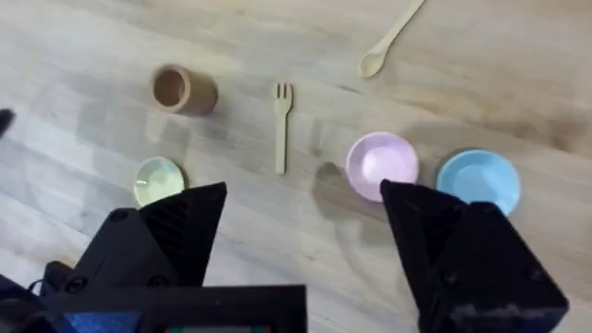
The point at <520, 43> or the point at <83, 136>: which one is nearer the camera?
the point at <520, 43>
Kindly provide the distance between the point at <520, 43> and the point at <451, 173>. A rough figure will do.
~15 centimeters
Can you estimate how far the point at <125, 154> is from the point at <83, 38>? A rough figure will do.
~19 centimeters
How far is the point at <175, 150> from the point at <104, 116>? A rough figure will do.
~13 centimeters
